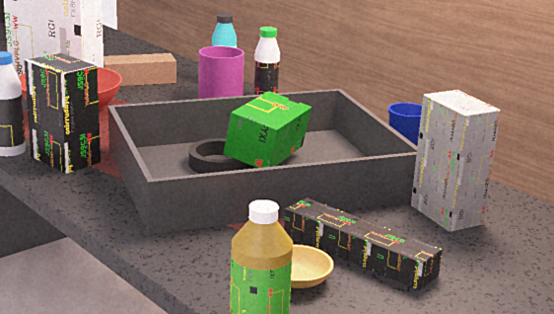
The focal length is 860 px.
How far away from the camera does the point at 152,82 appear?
169.8 centimetres

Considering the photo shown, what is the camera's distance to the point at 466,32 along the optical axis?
1.473 m

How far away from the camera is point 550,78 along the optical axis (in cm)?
137.2

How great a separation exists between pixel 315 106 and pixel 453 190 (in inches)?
15.33

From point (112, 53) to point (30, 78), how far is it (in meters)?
0.617

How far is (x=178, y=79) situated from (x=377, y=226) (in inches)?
30.21

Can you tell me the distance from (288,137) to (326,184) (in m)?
0.144

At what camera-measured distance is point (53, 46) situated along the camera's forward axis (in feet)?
5.333

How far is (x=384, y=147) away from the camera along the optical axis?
4.349 feet

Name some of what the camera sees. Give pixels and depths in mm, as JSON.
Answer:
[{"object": "box", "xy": [143, 68], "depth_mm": 1681}, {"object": "bottle", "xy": [266, 62], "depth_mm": 1572}, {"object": "mug", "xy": [221, 72], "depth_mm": 1550}]

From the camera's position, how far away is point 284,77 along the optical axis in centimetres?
185.8

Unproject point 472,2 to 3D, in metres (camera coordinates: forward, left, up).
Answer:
(1.450, -0.330, 0.260)

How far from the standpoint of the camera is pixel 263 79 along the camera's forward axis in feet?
5.200

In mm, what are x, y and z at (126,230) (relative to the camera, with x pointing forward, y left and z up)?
(1128, 198, -97)

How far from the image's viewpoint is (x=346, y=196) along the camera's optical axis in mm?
1205
